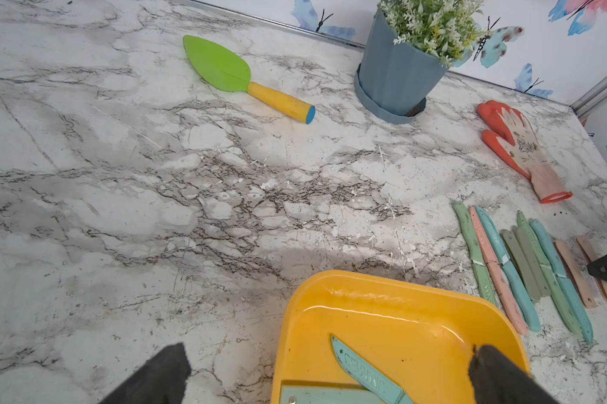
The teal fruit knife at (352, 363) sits 8.5 inches from the gripper's fingertips.
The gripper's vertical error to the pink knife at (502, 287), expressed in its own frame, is 7.2 inches down.
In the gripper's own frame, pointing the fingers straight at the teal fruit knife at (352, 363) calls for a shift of 1.1 inches to the right and 7.0 inches down.
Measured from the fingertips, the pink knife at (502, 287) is 14.5 inches away.
